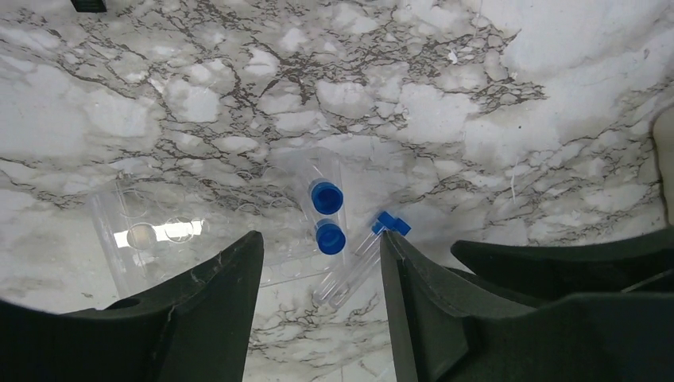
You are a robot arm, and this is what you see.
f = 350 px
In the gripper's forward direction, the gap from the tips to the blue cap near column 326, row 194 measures 1.3 cm.
